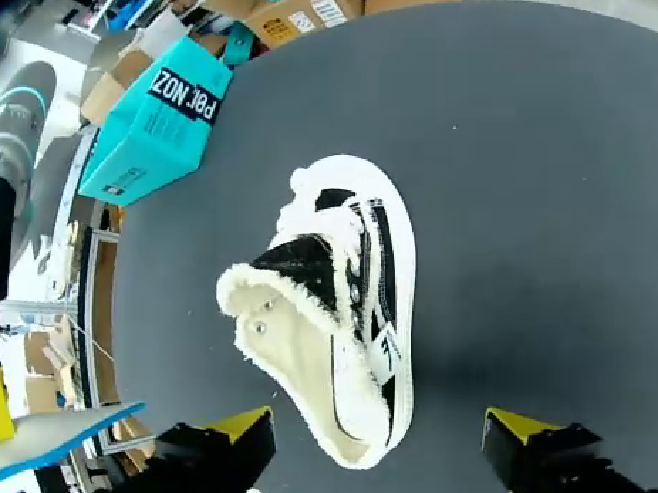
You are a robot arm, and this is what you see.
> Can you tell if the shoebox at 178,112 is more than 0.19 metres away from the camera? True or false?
True.
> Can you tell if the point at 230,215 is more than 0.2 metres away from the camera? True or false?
True.
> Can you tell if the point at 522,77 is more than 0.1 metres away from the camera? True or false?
True.
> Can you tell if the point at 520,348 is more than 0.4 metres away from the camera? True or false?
False.
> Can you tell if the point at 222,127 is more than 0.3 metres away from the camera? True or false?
True.
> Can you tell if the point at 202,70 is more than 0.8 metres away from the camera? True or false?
False.
